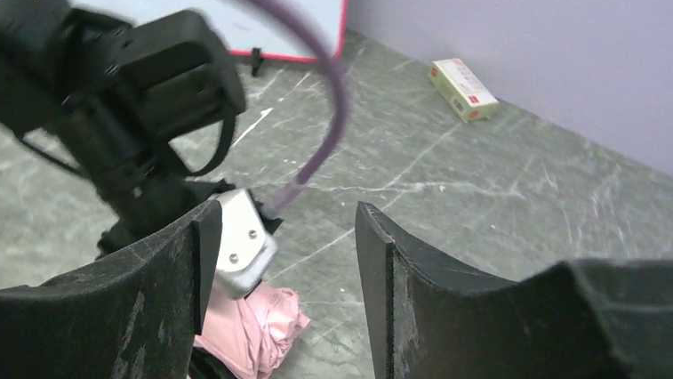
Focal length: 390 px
- Would a gripper entering from the right border of the photo reach the box near <460, 85> sooner than one entering from the left border? Format: JSON
- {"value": "yes"}
- Reading the photo right to left like a line of Arabic text, do you come to the box near <460, 85> after or before the photo's centre? Format: JSON
- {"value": "before"}
